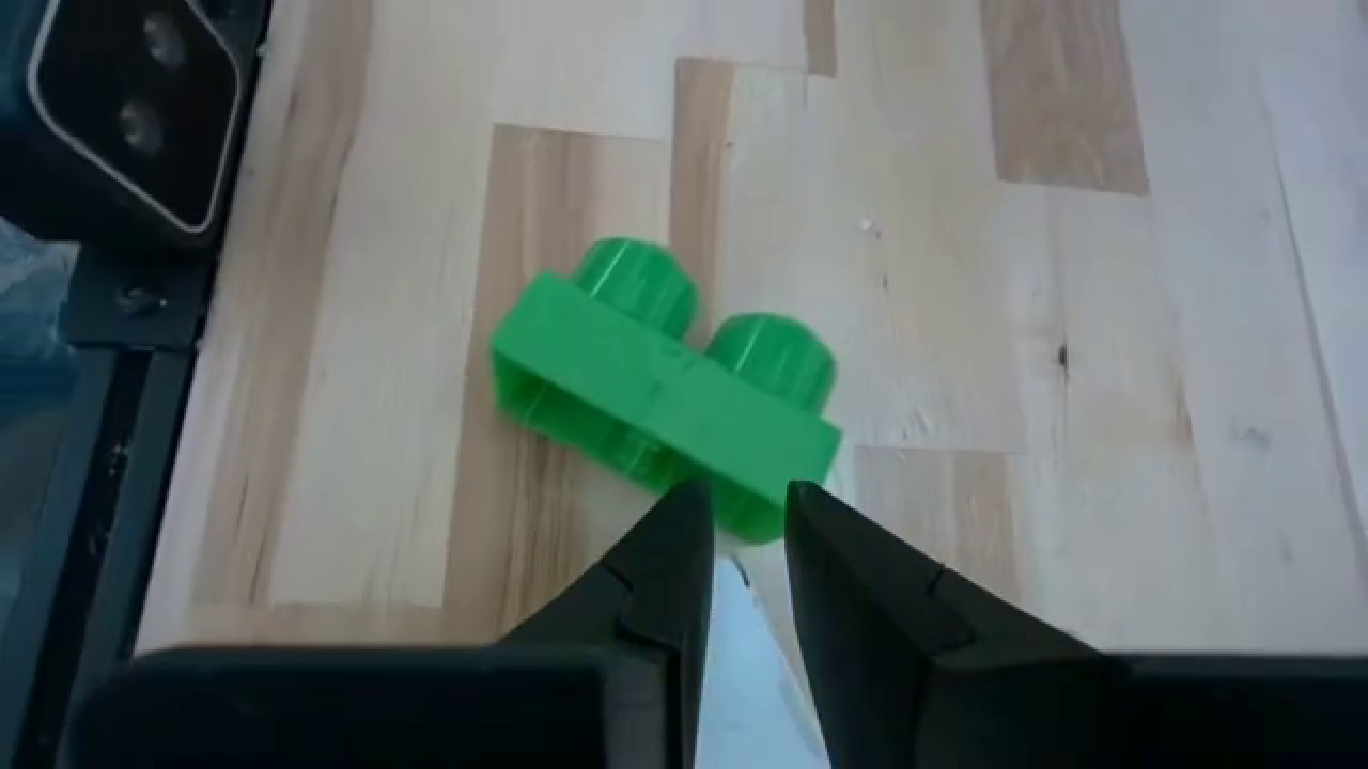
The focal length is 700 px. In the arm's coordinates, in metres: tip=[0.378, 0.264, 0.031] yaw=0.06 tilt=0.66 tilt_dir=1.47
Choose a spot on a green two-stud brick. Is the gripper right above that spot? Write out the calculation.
Green two-stud brick: at (665, 396)
Going straight down, the gripper lands at: (736, 515)
Offset right in the picture ≈ -0.013 m
Offset up in the picture ≈ 0.020 m
Picture right, in the arm's axes = (cos(yaw), sin(yaw)) = (cos(0.06), sin(0.06)) = (0.998, 0.060)
Picture up, in the arm's axes = (-sin(yaw), cos(yaw)) = (-0.060, 0.998)
Move = offset right · picture right + offset up · picture up = -0.013 · (0.998, 0.060) + 0.020 · (-0.060, 0.998) = (-0.014, 0.019) m
Target = tip + move = (0.378, 0.264) + (-0.014, 0.019) = (0.364, 0.283) m
Distance to move = √((-0.014)² + 0.019²) = 0.024 m
Lined up (within 0.02 m)? 0.024 ≥ 0.02, so no
